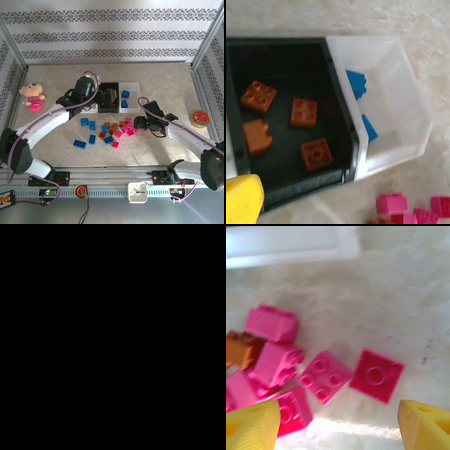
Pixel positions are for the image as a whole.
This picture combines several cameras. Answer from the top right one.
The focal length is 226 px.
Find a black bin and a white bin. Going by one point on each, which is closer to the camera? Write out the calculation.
Black bin: at (279, 72), depth: about 30.8 cm
White bin: at (406, 110), depth: about 34.7 cm
Depths: 30.8 < 34.7
Closer to the camera: black bin
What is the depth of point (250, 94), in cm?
26.9
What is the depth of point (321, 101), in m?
0.301
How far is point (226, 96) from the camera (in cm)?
20.7
